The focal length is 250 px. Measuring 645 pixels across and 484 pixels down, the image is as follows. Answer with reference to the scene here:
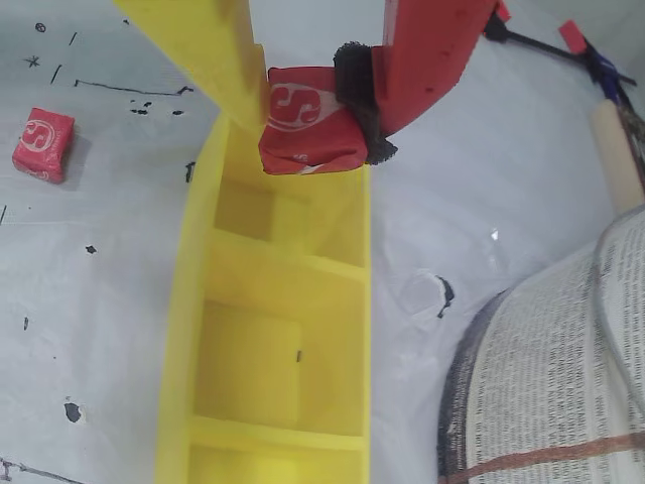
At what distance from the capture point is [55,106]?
19.0 centimetres

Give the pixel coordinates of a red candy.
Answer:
(307, 123)

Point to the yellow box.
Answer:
(186, 334)
